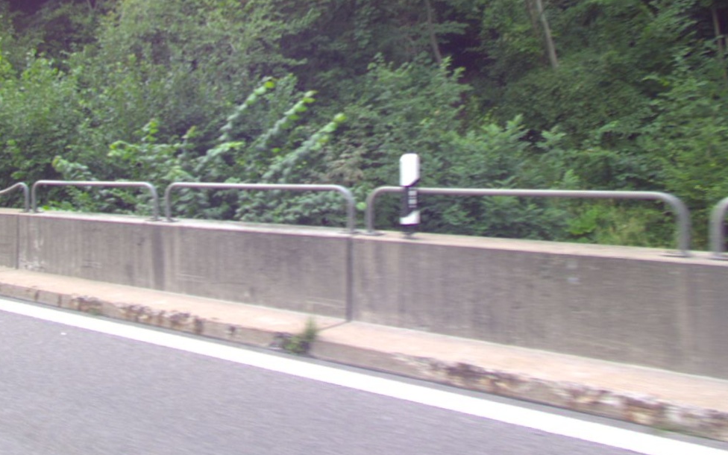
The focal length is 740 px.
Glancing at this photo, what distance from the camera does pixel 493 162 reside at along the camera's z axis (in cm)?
1331

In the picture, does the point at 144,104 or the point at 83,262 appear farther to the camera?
the point at 144,104

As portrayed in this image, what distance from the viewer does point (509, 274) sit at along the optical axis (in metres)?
5.73

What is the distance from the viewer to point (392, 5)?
17450 mm

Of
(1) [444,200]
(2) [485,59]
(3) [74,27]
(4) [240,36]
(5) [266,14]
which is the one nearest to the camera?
(1) [444,200]

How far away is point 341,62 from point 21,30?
1239cm

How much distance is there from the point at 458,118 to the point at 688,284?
9740mm

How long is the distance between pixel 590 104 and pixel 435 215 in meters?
5.57

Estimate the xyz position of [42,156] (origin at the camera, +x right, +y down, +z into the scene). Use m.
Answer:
(-6.18, -1.31, 13.55)

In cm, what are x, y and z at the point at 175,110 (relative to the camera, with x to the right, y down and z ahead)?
(-331, -198, 1272)

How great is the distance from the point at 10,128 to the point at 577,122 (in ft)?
43.7

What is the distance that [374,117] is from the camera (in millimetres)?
16469

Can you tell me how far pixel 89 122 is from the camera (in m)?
15.1

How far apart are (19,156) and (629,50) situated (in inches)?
590

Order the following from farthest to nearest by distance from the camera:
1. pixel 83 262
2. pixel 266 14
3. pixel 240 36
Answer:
1. pixel 266 14
2. pixel 240 36
3. pixel 83 262

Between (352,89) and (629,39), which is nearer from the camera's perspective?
(352,89)

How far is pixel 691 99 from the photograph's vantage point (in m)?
18.2

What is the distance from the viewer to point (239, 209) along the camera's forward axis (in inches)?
395

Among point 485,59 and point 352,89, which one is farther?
point 485,59

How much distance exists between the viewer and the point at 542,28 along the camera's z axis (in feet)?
67.1

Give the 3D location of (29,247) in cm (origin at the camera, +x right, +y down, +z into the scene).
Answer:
(-413, 27, 875)

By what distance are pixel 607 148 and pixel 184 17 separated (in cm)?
1091

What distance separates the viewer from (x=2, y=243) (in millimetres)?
9105
